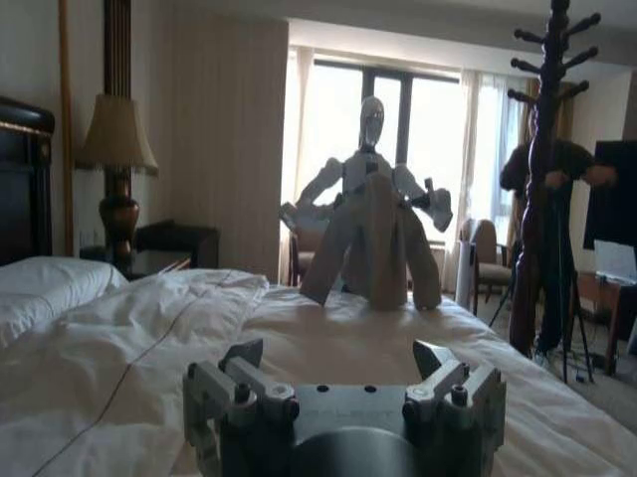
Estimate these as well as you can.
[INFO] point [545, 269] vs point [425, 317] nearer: point [425, 317]
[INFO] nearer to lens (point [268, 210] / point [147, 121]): point [147, 121]
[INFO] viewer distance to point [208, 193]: 333cm
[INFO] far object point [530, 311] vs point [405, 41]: point [405, 41]
